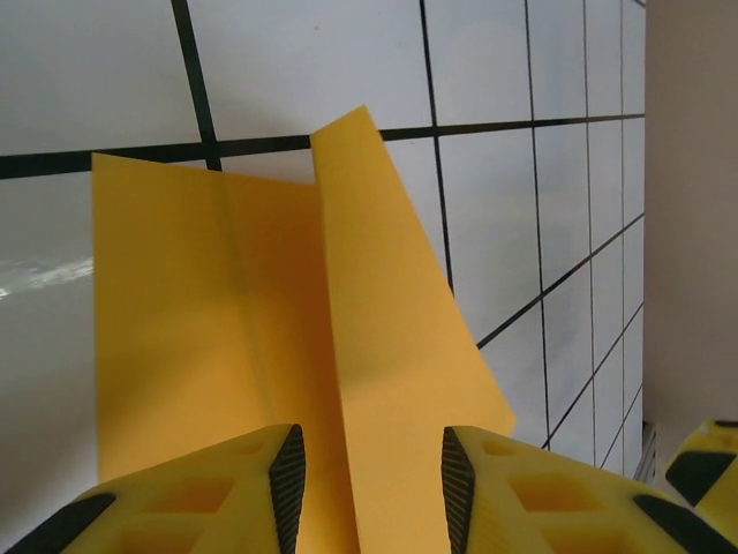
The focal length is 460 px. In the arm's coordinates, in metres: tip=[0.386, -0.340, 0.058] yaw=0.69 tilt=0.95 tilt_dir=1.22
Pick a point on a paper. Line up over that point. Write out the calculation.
Paper: pixel (262, 302)
Where the gripper would land: (247, 403)
Gap right in the image ≈ 0.004 m
Gap up in the image ≈ 0.027 m
Image right, in the arm's axes = (cos(yaw), sin(yaw)) = (cos(0.69), sin(0.69)) = (0.771, 0.637)
Image up, in the arm's axes = (-sin(yaw), cos(yaw)) = (-0.637, 0.771)
Move = gap right × image right + gap up × image up = 0.004 × (0.771, 0.637) + 0.027 × (-0.637, 0.771) = (-0.014, 0.023) m
Goal = tip + move = (0.386, -0.340) + (-0.014, 0.023) = (0.372, -0.317) m
Length of the move = √((-0.014)² + 0.023²) = 0.027 m
Lined up to begin with (within 0.02 m)? 0.027 ≥ 0.02, so no
